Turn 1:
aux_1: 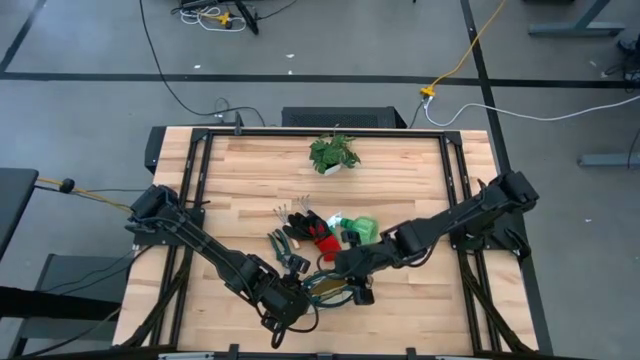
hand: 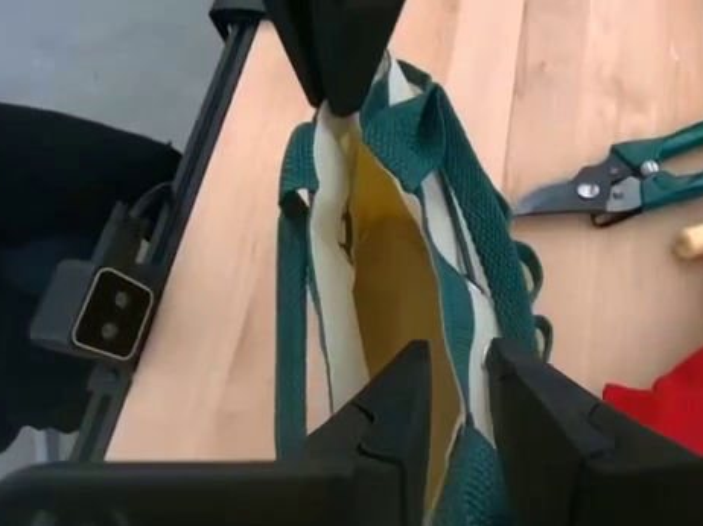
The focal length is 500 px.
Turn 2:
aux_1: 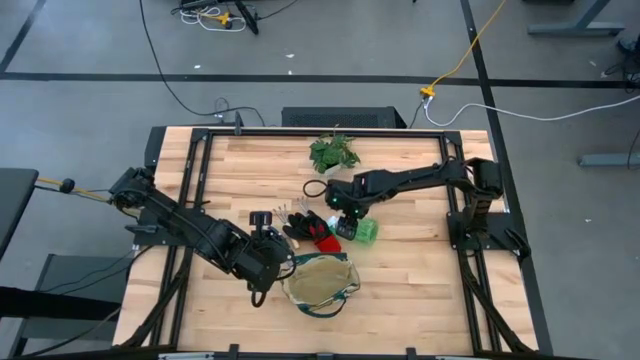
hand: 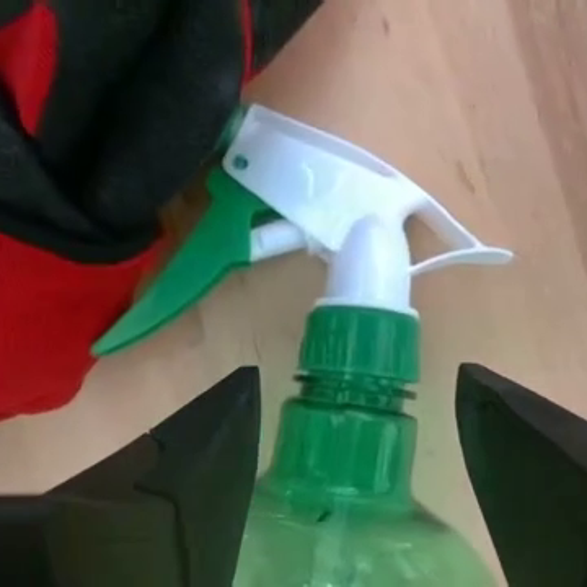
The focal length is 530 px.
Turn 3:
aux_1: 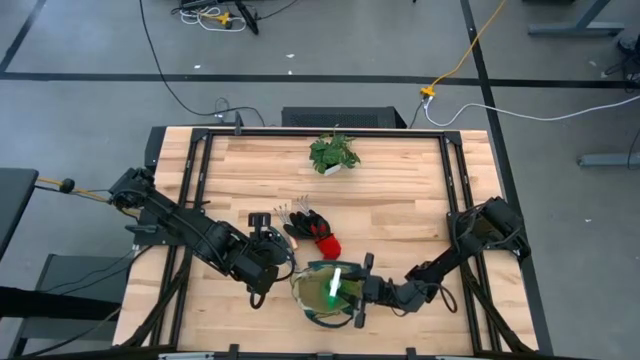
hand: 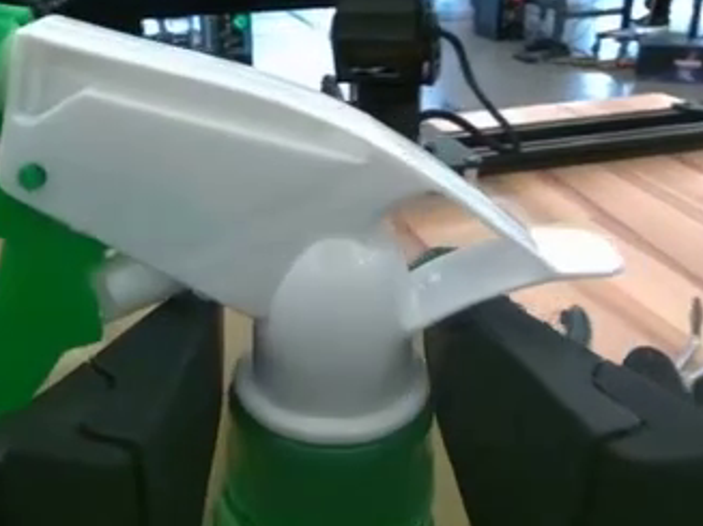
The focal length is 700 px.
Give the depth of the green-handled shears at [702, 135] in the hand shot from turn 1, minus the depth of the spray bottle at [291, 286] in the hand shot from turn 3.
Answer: 0.204 m
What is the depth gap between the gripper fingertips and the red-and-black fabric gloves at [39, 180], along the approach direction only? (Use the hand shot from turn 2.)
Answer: 0.007 m
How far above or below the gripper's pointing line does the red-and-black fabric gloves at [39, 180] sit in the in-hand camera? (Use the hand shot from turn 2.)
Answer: up by 0.041 m
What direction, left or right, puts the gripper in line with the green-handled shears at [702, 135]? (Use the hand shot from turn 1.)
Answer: right
